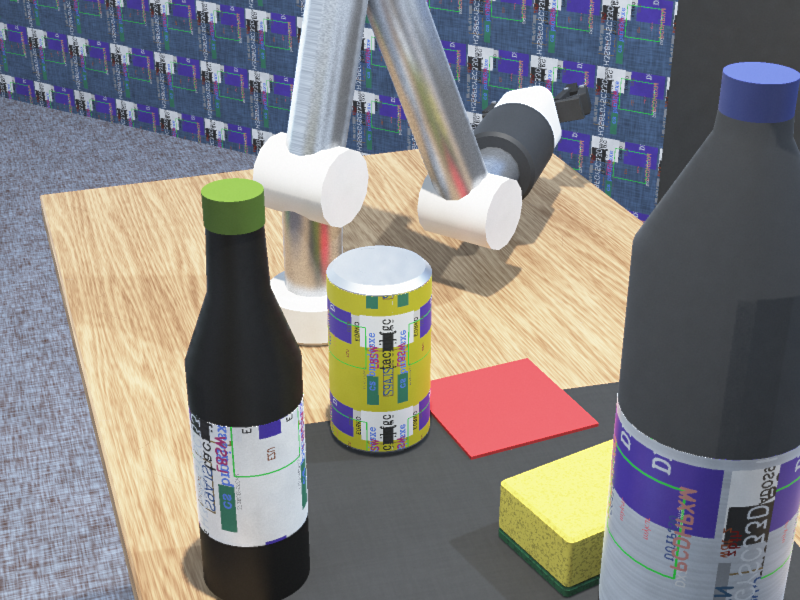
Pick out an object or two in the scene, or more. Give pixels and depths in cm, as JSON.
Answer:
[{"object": "can", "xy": [379, 348], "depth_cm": 76.2}, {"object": "tile", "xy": [504, 408], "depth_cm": 84.7}]

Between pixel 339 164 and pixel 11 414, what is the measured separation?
190.3 cm

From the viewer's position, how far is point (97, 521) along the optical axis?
226.7cm

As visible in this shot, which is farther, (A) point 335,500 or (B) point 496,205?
(B) point 496,205

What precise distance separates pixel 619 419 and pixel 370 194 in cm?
66.5

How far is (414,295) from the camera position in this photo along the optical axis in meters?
0.754

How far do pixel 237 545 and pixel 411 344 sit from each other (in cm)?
17.8

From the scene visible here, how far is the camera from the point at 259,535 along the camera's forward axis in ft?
2.143

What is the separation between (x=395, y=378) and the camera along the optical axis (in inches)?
30.45

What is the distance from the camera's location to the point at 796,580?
0.693 meters

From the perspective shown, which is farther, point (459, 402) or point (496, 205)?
point (496, 205)

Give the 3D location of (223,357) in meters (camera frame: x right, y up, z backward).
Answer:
(-0.087, -0.028, -0.609)

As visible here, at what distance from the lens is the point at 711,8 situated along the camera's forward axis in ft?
4.245

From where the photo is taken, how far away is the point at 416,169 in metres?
1.258

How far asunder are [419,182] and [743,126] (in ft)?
2.448

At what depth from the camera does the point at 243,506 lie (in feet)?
2.111

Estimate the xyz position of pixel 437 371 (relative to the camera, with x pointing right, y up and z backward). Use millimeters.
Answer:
(27, -52, -901)

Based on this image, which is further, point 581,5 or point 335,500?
point 581,5
